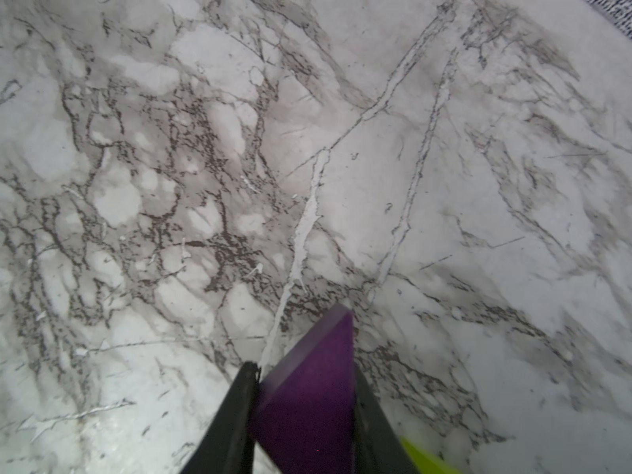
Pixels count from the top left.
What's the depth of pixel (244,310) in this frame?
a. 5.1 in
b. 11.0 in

a. 5.1 in

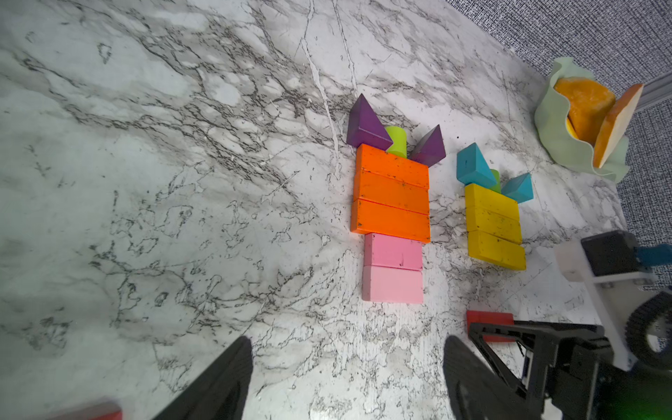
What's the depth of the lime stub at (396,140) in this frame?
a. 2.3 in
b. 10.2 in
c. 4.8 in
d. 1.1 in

b. 10.2 in

